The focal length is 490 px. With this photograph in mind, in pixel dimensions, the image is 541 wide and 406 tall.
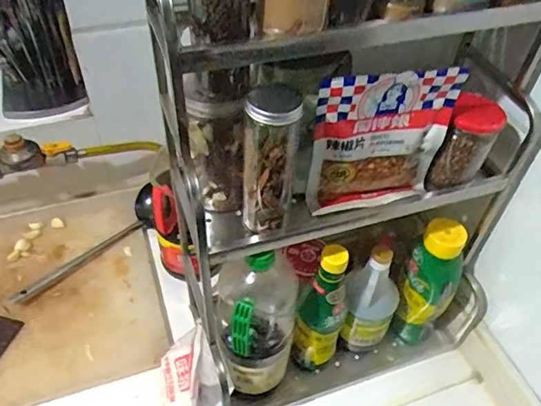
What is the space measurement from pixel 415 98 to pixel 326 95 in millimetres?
101

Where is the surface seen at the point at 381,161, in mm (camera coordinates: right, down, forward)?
(125, -47, 548)

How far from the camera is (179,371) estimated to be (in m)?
0.697

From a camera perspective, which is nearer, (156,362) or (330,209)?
(330,209)

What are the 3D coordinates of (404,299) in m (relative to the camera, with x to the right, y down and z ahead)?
(0.211, 0.152, 0.767)

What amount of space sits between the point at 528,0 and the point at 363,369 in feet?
1.839

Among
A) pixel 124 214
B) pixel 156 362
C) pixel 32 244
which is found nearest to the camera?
pixel 156 362

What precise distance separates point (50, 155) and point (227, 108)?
0.442m

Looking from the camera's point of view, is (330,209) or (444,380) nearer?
(330,209)

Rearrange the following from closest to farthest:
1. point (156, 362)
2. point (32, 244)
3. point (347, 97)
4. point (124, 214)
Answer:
1. point (347, 97)
2. point (156, 362)
3. point (32, 244)
4. point (124, 214)

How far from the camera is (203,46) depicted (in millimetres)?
415

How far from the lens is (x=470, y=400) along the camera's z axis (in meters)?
0.751

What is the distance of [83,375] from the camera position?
0.738 meters

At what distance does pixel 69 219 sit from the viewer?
93.4 centimetres

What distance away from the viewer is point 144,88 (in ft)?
3.241

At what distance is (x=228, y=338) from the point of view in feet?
2.126

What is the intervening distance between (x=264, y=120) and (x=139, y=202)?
567mm

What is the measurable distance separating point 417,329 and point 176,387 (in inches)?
15.68

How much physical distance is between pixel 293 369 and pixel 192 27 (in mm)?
535

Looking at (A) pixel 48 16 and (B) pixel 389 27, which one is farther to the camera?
(A) pixel 48 16

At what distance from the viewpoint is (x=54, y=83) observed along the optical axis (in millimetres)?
865

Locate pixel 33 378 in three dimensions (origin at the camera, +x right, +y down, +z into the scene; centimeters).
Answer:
(-35.4, 26.1, 72.6)

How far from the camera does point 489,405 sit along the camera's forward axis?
74.5 centimetres
